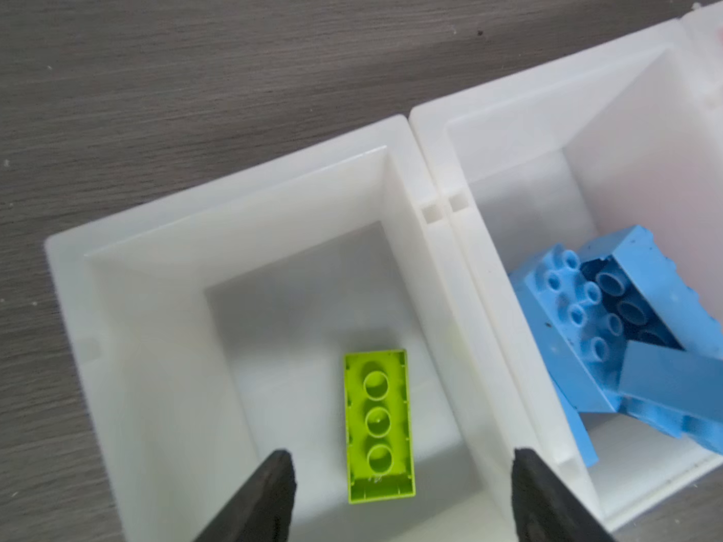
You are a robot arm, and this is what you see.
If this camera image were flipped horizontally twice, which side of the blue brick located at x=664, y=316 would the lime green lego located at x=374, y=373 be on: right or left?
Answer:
left
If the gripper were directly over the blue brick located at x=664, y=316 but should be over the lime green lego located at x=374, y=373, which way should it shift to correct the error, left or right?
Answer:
left
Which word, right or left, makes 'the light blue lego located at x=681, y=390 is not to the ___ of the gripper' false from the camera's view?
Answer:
right
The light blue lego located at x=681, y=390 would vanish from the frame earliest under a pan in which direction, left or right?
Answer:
left
